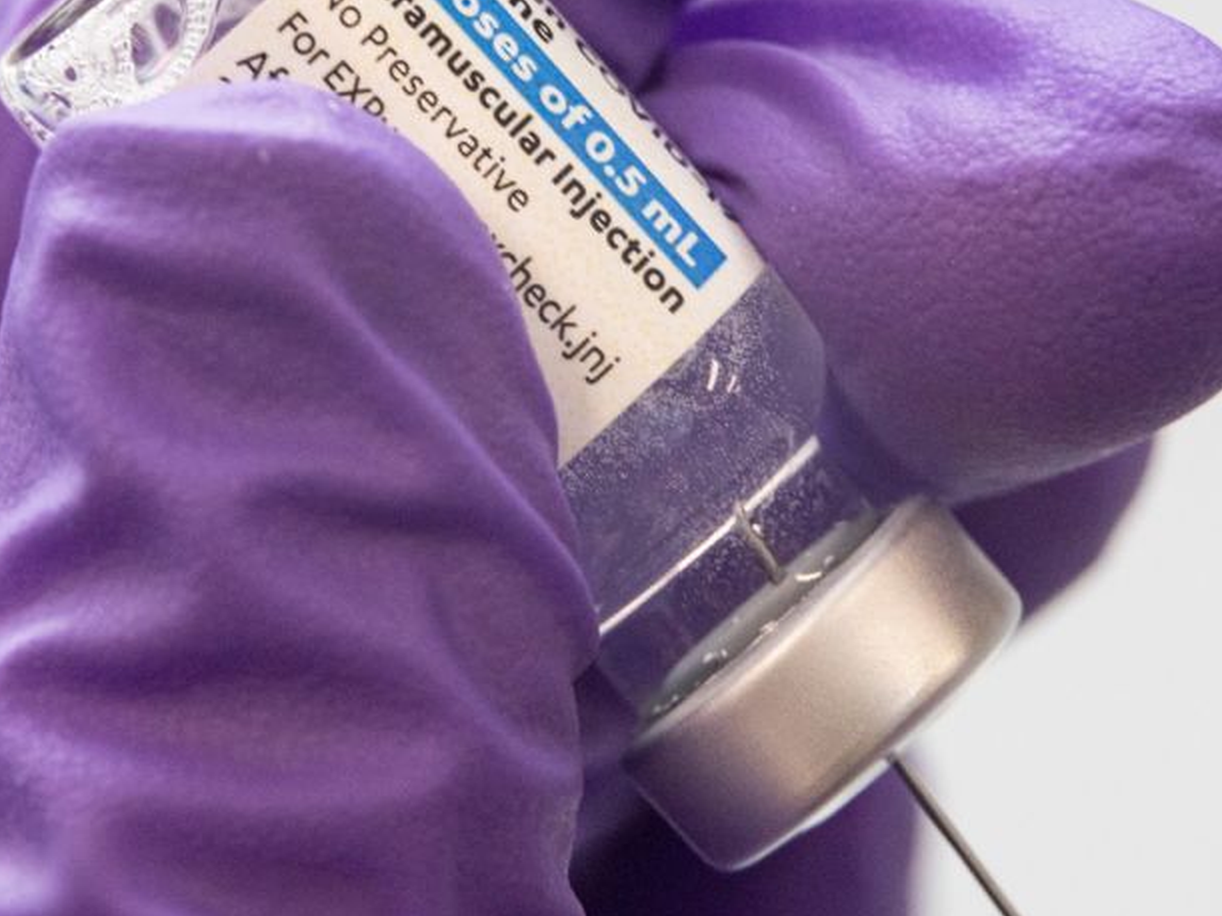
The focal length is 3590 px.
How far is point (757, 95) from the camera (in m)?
0.122
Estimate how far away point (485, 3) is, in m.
0.109
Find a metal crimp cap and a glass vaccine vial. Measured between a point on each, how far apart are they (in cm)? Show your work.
Metal crimp cap: pixel (827, 691), depth ≈ 11.2 cm
Glass vaccine vial: pixel (603, 299), depth ≈ 10.9 cm
Offset across the image ≈ 1.4 cm
Depth offset = 11.2 - 10.9 = 0.3 cm
Straight-line distance = √(offset across the image² + depth offset²) = √(1.4² + 0.3²) = 1.4 cm
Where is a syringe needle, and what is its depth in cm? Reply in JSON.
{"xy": [999, 899], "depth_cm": 12.3}
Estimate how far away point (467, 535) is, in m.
0.106
